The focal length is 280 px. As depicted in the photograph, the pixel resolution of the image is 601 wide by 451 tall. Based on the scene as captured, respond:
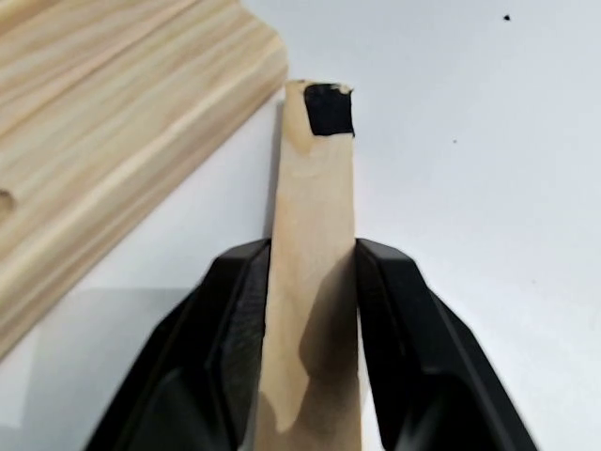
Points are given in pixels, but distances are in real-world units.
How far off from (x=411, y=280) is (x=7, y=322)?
11.9 centimetres

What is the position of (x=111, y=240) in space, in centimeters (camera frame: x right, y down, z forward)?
(-7.1, 0.1, 10.4)

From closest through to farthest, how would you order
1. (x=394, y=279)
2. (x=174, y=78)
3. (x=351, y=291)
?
(x=394, y=279) → (x=351, y=291) → (x=174, y=78)

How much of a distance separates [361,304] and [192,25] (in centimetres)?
13.5

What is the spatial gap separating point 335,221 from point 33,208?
0.308ft

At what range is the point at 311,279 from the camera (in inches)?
3.48

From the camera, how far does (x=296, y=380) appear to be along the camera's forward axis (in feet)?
0.26

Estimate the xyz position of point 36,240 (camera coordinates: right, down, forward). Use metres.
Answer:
(-0.080, 0.001, 0.084)

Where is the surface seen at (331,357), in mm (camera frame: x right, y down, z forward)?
(7, 33, 80)

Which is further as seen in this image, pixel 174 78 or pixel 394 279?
pixel 174 78

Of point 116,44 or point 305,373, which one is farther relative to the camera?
point 116,44

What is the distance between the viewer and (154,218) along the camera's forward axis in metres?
0.11

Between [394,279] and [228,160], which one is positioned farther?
[228,160]

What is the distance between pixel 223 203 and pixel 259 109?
51 mm

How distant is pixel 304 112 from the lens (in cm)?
11.6

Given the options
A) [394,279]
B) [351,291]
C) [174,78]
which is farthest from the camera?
[174,78]

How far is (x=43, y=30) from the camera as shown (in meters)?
0.11

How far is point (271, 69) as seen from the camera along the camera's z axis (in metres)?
0.13

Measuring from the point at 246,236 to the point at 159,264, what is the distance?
0.03 meters

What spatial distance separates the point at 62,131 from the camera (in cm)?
9.8

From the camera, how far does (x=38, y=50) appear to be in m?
0.11

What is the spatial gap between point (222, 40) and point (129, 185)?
7.4 centimetres

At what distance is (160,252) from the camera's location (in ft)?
0.36
